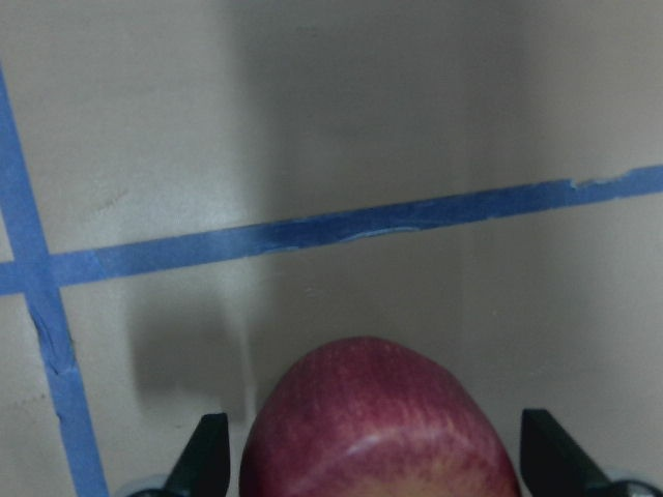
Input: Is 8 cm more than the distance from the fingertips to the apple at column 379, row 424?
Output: yes
